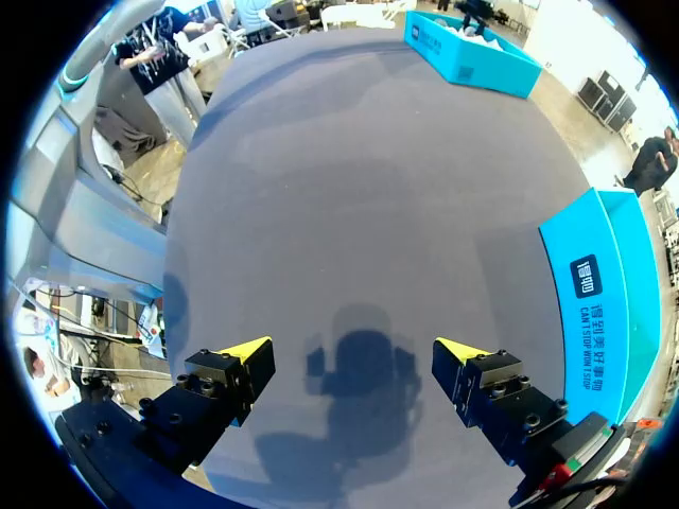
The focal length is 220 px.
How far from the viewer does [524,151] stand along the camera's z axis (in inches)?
12.78

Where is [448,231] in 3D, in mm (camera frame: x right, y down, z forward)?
(127, -40, 283)

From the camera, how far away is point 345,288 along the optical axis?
26.9 centimetres

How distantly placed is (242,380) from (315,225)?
0.242 meters

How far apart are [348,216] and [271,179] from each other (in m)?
0.143

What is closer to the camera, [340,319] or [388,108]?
[340,319]

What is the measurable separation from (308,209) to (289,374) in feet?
0.725

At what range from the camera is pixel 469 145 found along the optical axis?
1.068 ft

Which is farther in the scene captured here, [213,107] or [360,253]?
[213,107]

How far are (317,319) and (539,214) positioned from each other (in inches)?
15.72

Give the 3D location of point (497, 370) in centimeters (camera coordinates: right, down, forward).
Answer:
(5.3, 4.1, 6.3)

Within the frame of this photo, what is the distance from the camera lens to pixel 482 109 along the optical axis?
0.358 meters

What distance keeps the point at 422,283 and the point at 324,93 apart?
0.430 m

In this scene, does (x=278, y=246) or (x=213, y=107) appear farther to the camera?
(x=213, y=107)

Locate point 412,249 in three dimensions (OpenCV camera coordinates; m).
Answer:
(0.074, -0.014, 0.278)

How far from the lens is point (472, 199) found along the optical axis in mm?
295

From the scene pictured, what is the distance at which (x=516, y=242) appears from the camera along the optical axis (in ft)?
0.901

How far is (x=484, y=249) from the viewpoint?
0.274 m

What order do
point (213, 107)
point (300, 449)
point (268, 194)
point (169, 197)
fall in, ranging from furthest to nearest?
point (169, 197), point (213, 107), point (268, 194), point (300, 449)

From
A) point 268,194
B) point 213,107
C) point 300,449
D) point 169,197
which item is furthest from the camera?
point 169,197

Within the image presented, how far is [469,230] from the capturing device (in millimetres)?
282

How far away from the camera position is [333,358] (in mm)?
247

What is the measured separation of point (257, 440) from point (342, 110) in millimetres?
568
